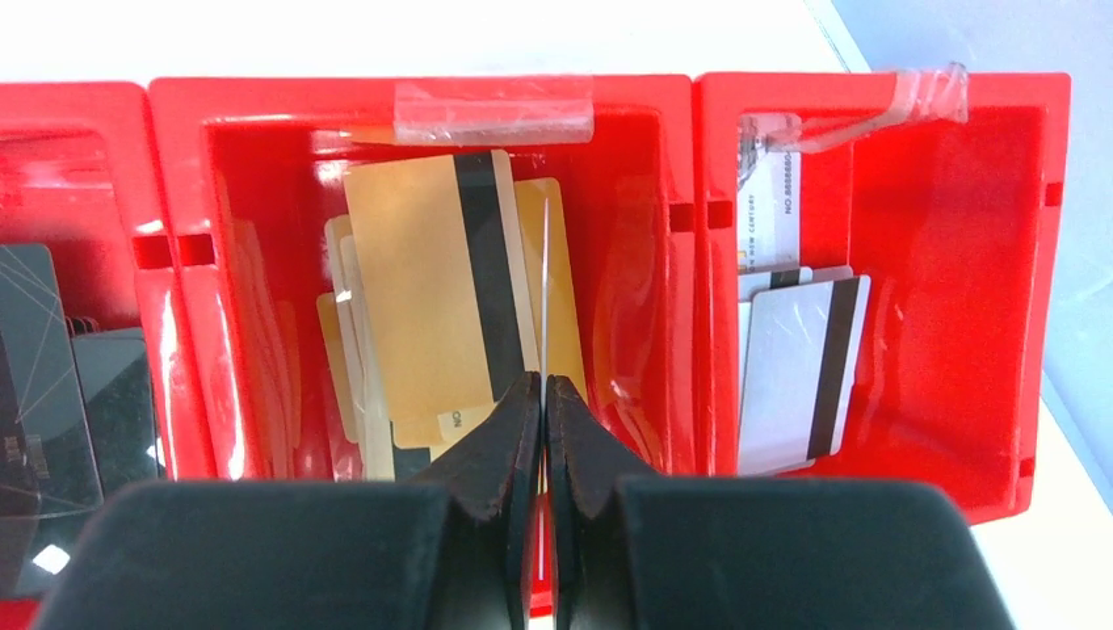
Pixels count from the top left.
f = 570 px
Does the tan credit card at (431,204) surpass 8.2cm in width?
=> Nope.
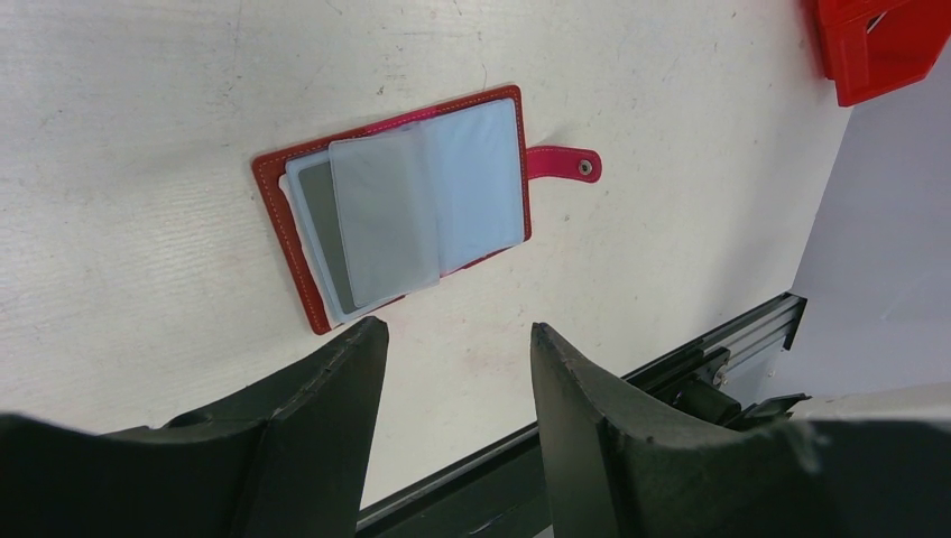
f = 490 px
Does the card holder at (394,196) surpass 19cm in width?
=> Nope.
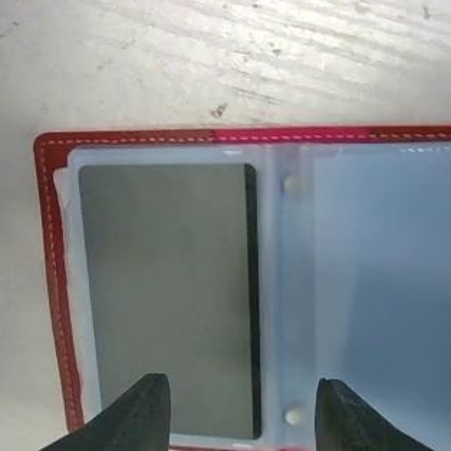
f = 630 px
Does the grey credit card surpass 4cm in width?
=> Yep.
